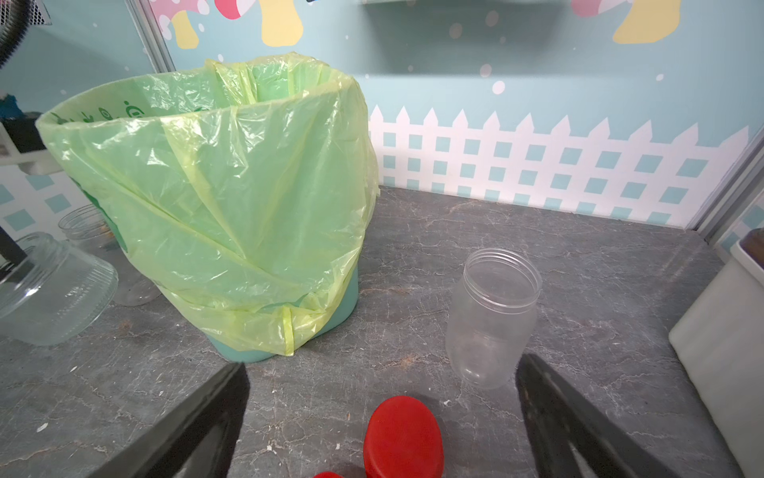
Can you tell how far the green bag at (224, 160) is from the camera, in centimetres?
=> 16.3 cm
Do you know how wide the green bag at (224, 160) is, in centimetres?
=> 20.4 cm
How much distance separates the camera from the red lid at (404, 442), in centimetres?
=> 22.7 cm
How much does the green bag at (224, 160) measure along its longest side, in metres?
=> 0.297 m
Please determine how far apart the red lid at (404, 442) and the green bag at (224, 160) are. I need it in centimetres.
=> 24.7 cm
